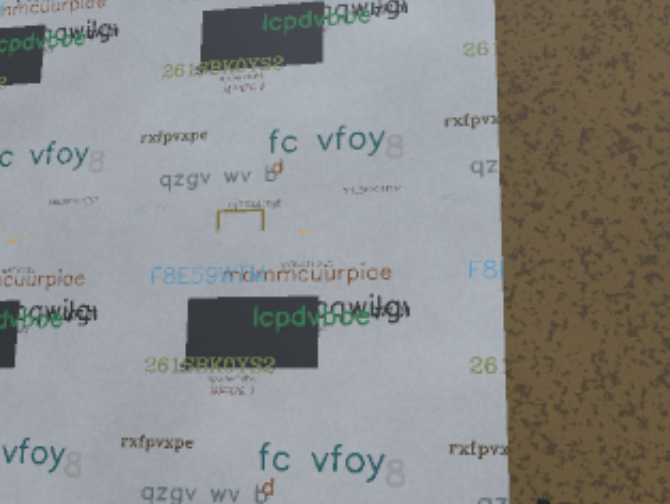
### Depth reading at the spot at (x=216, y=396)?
Approximately 20.4 centimeters.

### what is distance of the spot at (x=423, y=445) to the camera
The spot at (x=423, y=445) sits about 19.7 centimeters away.

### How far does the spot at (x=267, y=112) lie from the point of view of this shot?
Somewhere near 21.6 centimeters.

